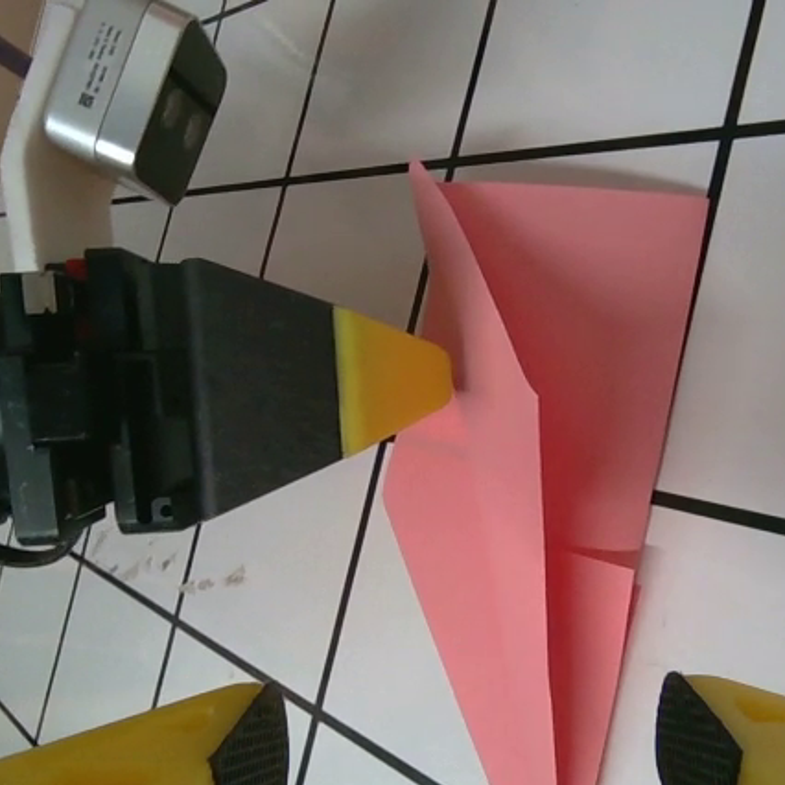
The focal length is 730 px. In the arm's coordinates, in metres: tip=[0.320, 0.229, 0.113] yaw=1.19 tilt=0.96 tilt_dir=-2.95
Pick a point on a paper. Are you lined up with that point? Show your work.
Paper: at (516, 496)
Going straight down, the gripper lands at: (738, 690)
Offset right in the picture ≈ -0.043 m
Offset up in the picture ≈ 0.049 m
Picture right, in the arm's axes = (cos(yaw), sin(yaw)) = (cos(1.19), sin(1.19)) = (0.372, 0.928)
Picture up, in the arm's axes = (-sin(yaw), cos(yaw)) = (-0.928, 0.372)
Move = offset right × picture right + offset up × picture up = -0.043 × (0.372, 0.928) + 0.049 × (-0.928, 0.372) = (-0.061, -0.022) m
Target = tip + move = (0.320, 0.229) + (-0.061, -0.022) = (0.259, 0.207) m
Length of the move = √((-0.061)² + (-0.022)²) = 0.065 m
Lined up (within 0.02 m)? 0.065 ≥ 0.02, so no
